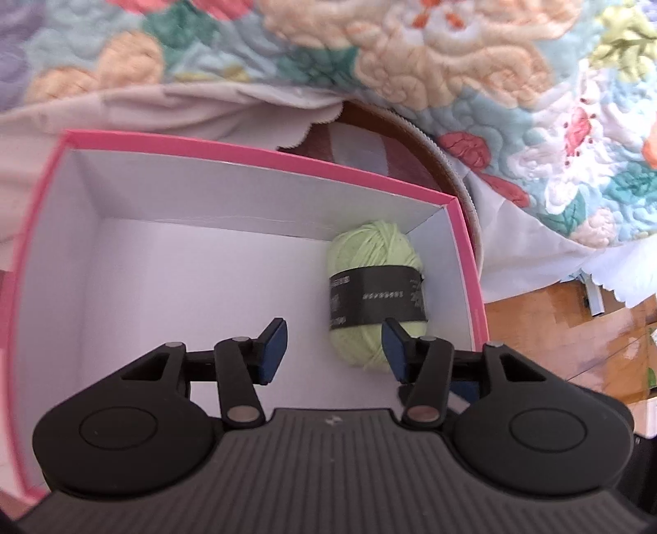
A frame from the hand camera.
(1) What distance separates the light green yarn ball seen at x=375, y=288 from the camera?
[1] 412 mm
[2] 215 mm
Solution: 2
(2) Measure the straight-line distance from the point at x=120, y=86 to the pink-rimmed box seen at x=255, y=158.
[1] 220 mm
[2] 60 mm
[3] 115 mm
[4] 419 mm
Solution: 3
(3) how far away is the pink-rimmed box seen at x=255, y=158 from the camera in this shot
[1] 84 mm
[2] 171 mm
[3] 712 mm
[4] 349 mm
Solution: 2
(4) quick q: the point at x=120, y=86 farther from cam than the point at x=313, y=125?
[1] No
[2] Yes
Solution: 1
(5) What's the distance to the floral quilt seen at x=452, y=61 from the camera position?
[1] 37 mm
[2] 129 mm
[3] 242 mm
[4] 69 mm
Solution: 2
